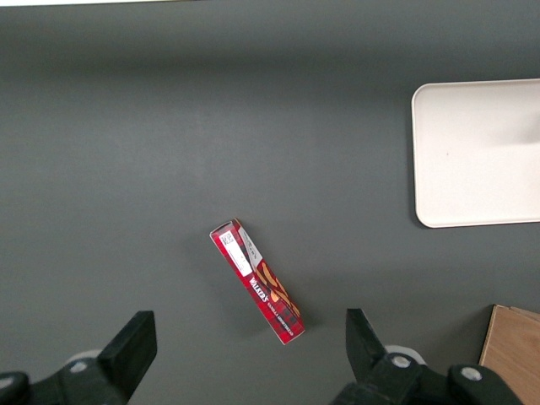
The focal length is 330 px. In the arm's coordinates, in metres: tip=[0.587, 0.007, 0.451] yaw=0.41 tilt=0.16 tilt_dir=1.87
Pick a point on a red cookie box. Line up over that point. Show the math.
Red cookie box: pixel (257, 282)
Going straight down, the gripper lands at: (260, 233)
Error right in the picture ≈ -0.005 m
Error up in the picture ≈ -0.066 m
Picture right, in the arm's axes = (cos(yaw), sin(yaw)) = (cos(0.41), sin(0.41)) = (0.917, 0.399)
Picture up, in the arm's axes = (-sin(yaw), cos(yaw)) = (-0.399, 0.917)
Move = error right × picture right + error up × picture up = -0.005 × (0.917, 0.399) + (-0.066) × (-0.399, 0.917) = (0.022, -0.063) m
Target = tip + move = (0.587, 0.007) + (0.022, -0.063) = (0.609, -0.056) m
Length of the move = √(0.022² + (-0.063)²) = 0.067 m
Lined up already (within 0.02 m)? 0.067 ≥ 0.02, so no
